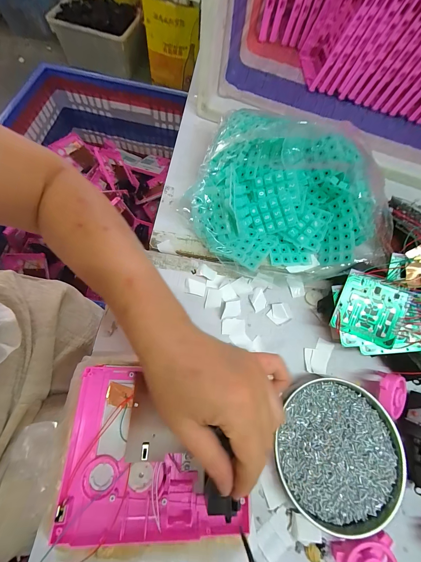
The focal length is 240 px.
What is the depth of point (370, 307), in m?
0.285
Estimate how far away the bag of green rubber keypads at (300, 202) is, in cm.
32.9
